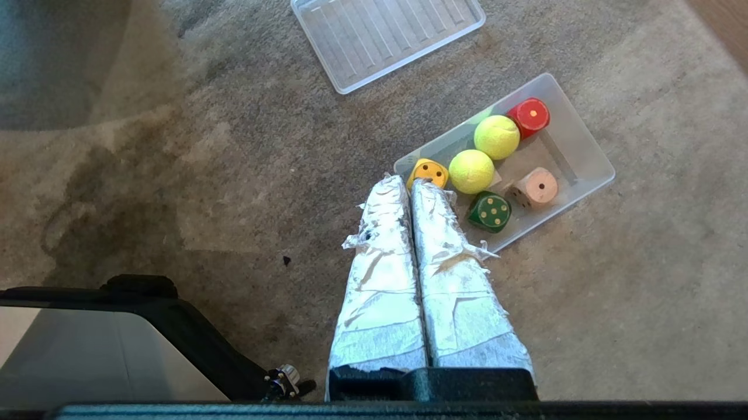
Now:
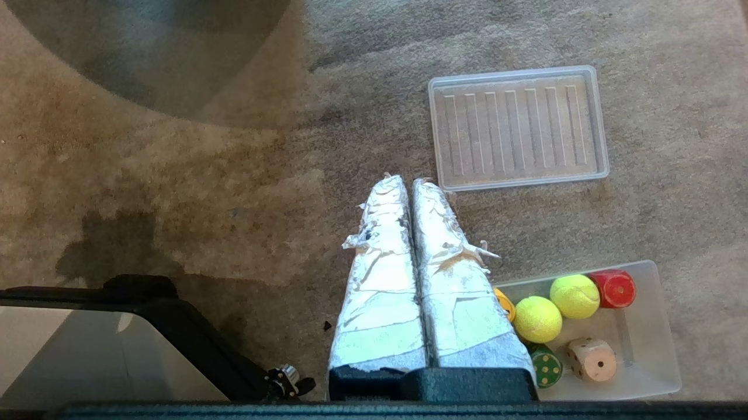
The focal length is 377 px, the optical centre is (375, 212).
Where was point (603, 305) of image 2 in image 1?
[524, 135]
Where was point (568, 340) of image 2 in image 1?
[511, 184]
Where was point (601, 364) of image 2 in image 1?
[542, 186]
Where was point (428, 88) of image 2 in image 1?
[293, 9]
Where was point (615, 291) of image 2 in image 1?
[529, 117]
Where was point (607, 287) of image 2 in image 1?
[521, 116]
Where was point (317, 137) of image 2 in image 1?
[210, 94]
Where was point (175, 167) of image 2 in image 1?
[88, 174]
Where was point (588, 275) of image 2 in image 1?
[500, 113]
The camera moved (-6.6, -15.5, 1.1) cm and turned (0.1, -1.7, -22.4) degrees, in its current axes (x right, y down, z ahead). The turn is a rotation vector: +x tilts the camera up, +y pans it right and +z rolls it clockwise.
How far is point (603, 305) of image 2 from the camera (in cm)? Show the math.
In image 1: (524, 135)
Lens distortion: small
With the camera's turn undone = (524, 135) rotated by (-0.1, 1.7, 22.4) degrees = (555, 200)
Parallax in y = 200 - 305 = -105 px
Pixels from centre = 200 - 212 = -12 px
Depth = (focal length · move down - pixels from centre · move ahead) / parallax = (377 · (-15.5) - (-12) · 1.1) / (-105) = (-5843.5 - (-13.2)) / (-105) = -5830.3 / (-105) = 55.5 cm
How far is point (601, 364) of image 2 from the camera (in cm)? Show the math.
In image 1: (542, 186)
Lens distortion: small
With the camera's turn undone = (542, 186) rotated by (-0.1, 1.7, 22.4) degrees = (552, 255)
Parallax in y = 255 - 364 = -109 px
Pixels from centre = 255 - 212 = 43 px
Depth = (focal length · move down - pixels from centre · move ahead) / parallax = (377 · (-15.5) - 43 · 1.1) / (-109) = (-5843.5 - 47.3) / (-109) = -5890.8 / (-109) = 54.0 cm
